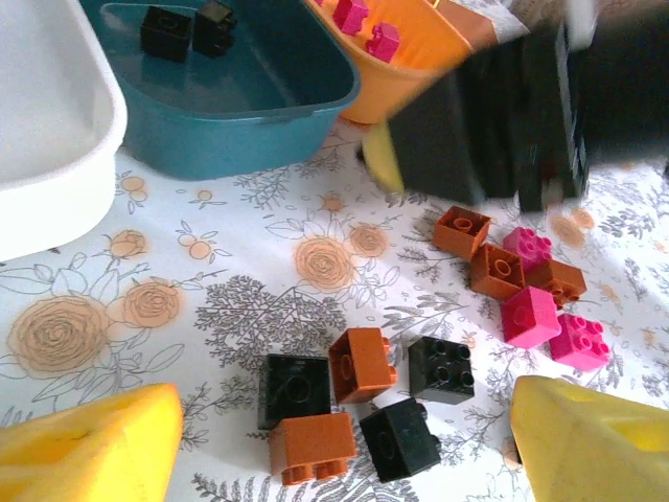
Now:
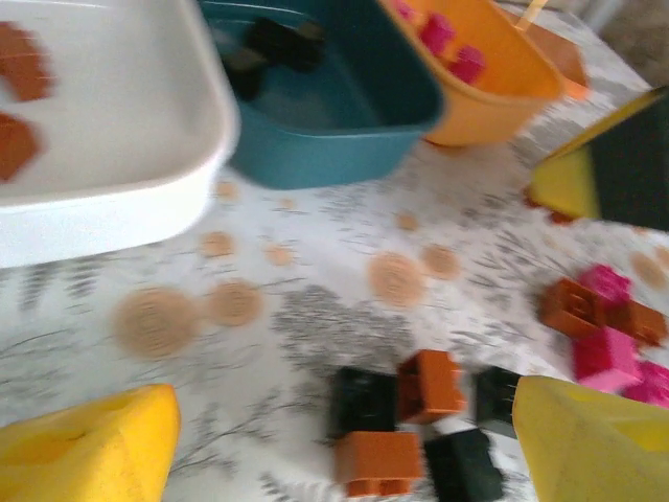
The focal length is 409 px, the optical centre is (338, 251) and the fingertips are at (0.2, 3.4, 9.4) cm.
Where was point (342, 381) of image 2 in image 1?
[271, 370]
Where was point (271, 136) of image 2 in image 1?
[177, 124]
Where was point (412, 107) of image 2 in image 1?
[328, 85]
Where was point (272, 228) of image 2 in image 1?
[188, 221]
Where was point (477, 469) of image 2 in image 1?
[414, 438]
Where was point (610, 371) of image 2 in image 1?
[537, 328]
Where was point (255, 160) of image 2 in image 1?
[164, 151]
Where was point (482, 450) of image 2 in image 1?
[418, 419]
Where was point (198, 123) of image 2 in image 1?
[93, 115]
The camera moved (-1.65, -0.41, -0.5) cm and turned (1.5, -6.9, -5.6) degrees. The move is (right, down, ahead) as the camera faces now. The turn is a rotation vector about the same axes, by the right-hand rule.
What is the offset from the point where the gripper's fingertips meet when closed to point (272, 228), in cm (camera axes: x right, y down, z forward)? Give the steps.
Same point in image 1: (188, 221)
Lens distortion: small
Corrected for the turn = (188, 221) rotated by (-1.5, 6.9, 5.6) degrees = (245, 221)
Parallax in x = 245 - 272 = -27 px
Pixels from centre = 245 - 338 = -93 px
Depth = (focal length * move right - pixels from centre * move ahead) / parallax = (409 * (-1.65) - (-93) * (-0.5)) / (-27) = (-674.85 - 46.5) / (-27) = -721.35 / (-27) = 26.7 cm
Right of the camera = (x - centre x) * depth / focal length = (272 - 338) * 26.7 / 409 = -4.3 cm
Down from the camera = (y - centre y) * depth / focal length = (228 - 251) * 26.7 / 409 = -1.5 cm
Offset = (right, down, depth) - fingertips = (-4.3, -1.5, 26.7) - (0.2, 3.4, 9.4) = (-4.5, -4.9, 17.3) cm
Would the fingertips close on that exact spot? no
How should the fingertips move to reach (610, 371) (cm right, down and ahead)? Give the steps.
Same point in image 1: (537, 328)
Lens distortion: small, but the parallax is too slight for a reliable depth
Depth ≈ 25.0 cm
Right of the camera ≈ 16.9 cm
Down from the camera ≈ 7.4 cm
Offset = (right, down, depth) - fingertips = (16.9, 7.4, 25.0) - (0.2, 3.4, 9.4) = (16.7, 4.0, 15.6) cm
Would the fingertips close on that exact spot? no
